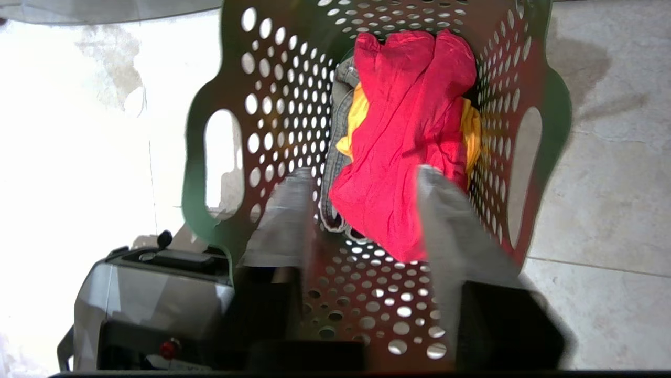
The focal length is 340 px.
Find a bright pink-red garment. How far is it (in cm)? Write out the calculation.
Pixel: (415, 70)
Edges: (353, 134), (465, 153)
Apparent size = √((465 - 353)² + (153 - 134)²) = 114 px
Physical size ≈ 14.5 cm
Distance = focal length × physical size / apparent size = 340 × 14.5 / 114 = 43.2 cm
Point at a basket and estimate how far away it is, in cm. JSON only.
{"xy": [287, 37], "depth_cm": 39.6}
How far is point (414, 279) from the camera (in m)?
0.47
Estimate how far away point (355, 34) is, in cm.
50.0
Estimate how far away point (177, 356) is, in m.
0.49
